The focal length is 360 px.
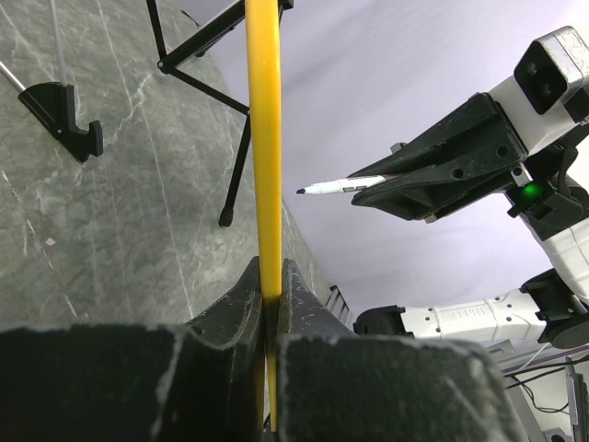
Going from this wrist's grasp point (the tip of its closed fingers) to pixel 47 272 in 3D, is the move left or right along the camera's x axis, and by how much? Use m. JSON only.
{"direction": "left", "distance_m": 0.171}

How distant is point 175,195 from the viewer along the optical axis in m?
0.444

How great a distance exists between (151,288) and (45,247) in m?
0.100

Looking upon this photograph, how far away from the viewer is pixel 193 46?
0.502m

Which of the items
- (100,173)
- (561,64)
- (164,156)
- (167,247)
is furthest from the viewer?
(164,156)

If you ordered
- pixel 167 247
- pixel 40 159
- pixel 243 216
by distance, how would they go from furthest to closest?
pixel 243 216
pixel 167 247
pixel 40 159

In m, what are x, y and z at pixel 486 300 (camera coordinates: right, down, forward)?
(0.288, 0.115, 0.534)

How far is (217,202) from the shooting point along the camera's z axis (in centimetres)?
53.6

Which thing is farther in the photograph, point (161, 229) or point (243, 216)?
point (243, 216)

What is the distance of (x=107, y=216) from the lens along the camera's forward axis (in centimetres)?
33.0

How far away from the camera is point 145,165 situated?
41.9 centimetres

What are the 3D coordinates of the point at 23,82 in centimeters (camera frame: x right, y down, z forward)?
(-23.7, -12.4, 31.3)

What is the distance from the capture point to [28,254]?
0.250 metres

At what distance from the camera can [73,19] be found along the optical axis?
0.418 metres

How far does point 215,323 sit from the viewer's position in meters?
0.079

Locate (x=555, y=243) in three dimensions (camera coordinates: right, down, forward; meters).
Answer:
(0.297, 0.023, 0.404)

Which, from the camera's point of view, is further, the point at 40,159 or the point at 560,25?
the point at 560,25

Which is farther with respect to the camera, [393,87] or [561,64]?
[393,87]

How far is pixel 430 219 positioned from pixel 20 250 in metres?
0.318

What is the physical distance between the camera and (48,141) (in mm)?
309

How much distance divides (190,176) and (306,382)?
498mm

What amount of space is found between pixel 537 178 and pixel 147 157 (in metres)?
0.423

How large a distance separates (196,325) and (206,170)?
494 millimetres

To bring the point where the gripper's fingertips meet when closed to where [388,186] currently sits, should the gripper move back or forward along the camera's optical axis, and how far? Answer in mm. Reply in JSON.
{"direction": "forward", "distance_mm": 117}

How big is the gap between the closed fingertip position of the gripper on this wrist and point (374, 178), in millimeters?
147

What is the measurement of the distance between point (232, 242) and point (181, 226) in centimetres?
10.6

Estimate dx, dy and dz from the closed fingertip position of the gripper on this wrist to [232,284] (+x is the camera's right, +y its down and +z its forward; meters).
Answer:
(-0.074, 0.062, 0.323)
